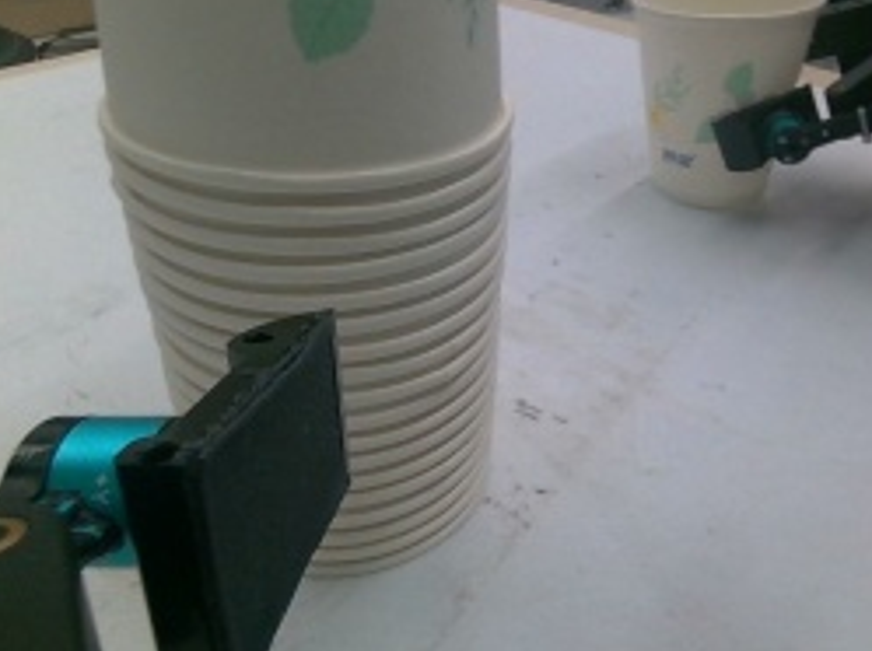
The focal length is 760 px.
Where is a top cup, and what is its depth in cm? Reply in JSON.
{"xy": [302, 61], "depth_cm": 10.7}
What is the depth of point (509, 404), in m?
0.219
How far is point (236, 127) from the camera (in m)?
0.111
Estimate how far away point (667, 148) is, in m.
0.325
